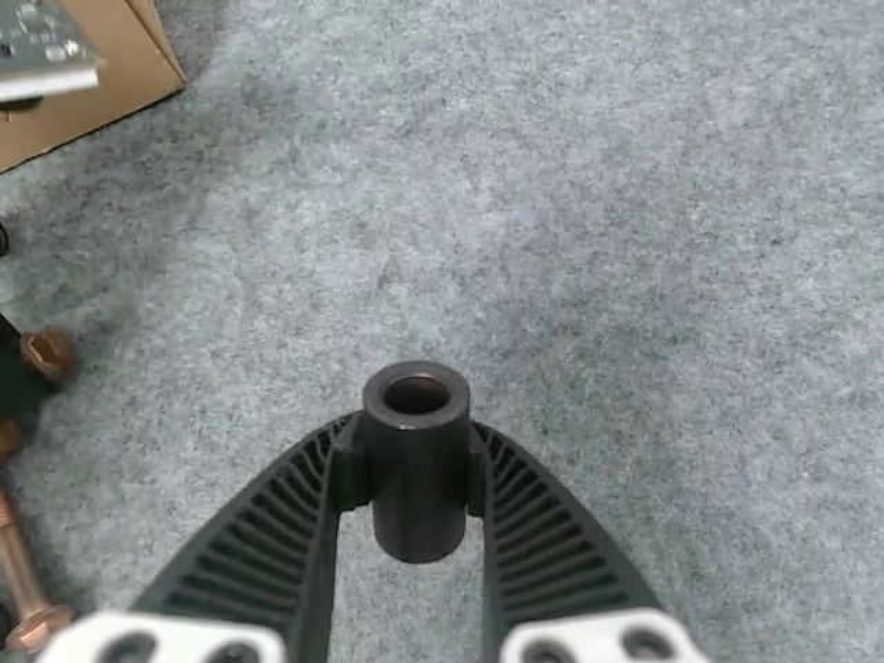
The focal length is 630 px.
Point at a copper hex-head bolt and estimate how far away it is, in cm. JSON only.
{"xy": [47, 351], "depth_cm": 22.6}
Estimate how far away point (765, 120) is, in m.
0.250
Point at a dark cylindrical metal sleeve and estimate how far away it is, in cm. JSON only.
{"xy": [412, 434], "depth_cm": 10.9}
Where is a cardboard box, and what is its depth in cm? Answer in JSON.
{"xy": [140, 75], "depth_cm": 25.9}
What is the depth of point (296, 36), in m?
0.285
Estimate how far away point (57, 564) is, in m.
0.215
